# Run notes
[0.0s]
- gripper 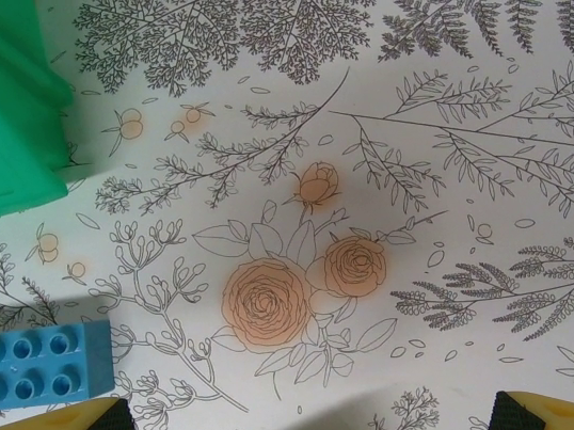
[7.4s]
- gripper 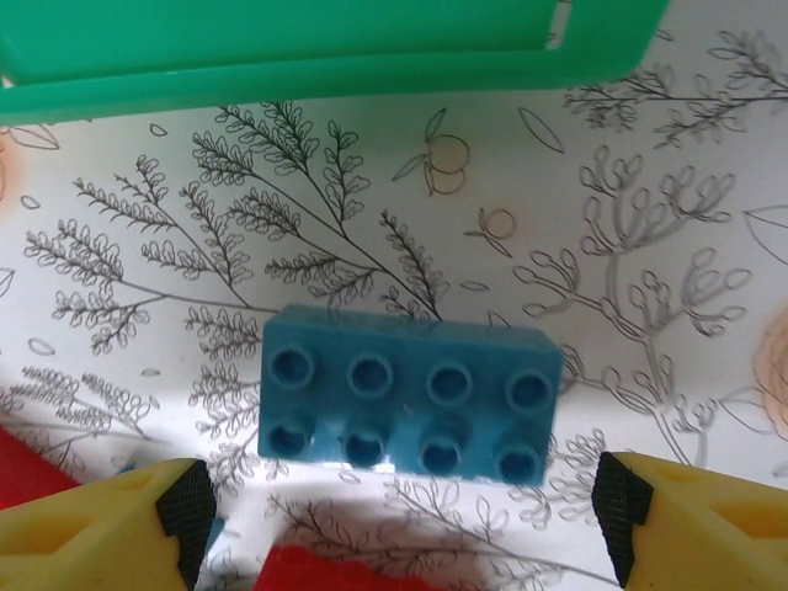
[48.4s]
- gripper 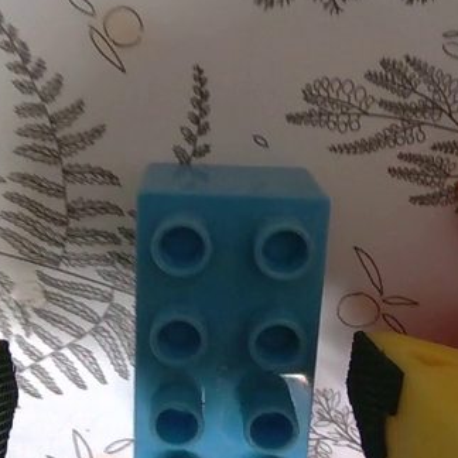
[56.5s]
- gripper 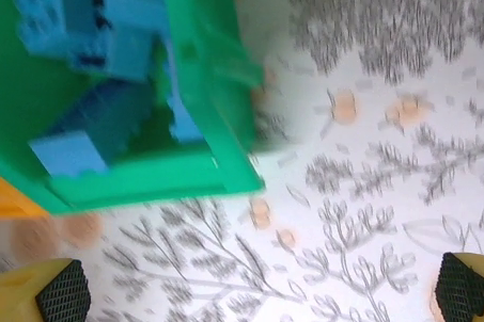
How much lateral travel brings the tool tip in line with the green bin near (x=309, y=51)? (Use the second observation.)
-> Left by 15 mm.
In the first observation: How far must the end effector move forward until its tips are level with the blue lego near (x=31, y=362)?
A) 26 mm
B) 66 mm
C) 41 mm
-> B) 66 mm
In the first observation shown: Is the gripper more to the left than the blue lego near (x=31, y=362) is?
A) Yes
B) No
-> B) No
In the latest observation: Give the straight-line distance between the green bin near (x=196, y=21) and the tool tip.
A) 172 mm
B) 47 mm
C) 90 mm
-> C) 90 mm
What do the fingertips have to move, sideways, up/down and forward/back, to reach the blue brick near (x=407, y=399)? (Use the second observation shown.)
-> Right by 1 mm, up by 9 mm and forward by 13 mm.
